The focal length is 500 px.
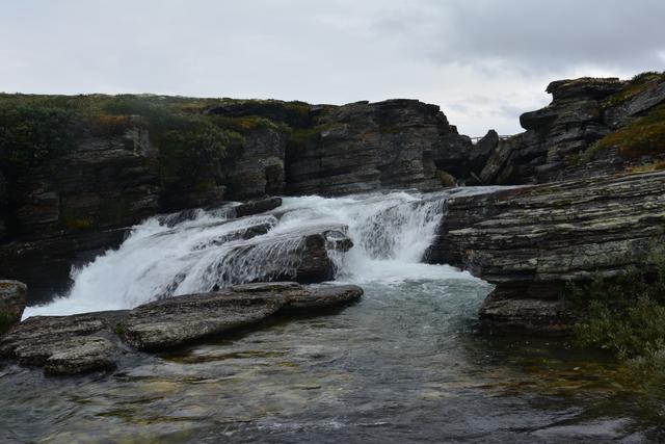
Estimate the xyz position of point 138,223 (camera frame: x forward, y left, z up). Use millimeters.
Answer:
(38406, 14929, -80)

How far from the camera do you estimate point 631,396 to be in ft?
31.6

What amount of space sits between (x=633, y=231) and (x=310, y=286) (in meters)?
13.7

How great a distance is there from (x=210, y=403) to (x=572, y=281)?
36.2 feet

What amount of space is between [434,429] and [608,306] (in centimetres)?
831

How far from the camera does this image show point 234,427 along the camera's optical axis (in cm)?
949

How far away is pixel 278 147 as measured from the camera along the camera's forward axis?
49.5m

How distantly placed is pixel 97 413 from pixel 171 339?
16.3ft

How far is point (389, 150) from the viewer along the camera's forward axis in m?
52.7

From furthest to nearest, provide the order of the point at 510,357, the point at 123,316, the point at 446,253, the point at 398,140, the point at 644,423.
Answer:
the point at 398,140 → the point at 446,253 → the point at 123,316 → the point at 510,357 → the point at 644,423

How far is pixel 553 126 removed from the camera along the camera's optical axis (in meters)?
47.6

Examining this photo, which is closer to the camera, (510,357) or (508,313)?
(510,357)

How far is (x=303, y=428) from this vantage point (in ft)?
30.3

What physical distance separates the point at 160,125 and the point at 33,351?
30.2 meters

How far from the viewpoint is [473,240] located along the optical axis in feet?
55.8

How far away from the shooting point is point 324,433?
905 cm

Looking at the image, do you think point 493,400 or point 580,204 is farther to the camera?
point 580,204

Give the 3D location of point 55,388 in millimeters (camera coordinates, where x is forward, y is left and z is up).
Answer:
(13016, 7229, -4340)

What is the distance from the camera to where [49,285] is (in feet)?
106

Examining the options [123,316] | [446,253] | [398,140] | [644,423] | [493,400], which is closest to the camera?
[644,423]

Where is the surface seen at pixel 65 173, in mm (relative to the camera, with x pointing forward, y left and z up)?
(36531, 19530, 3579)

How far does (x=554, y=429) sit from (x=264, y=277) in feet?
60.2

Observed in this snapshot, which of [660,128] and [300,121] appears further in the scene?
[300,121]
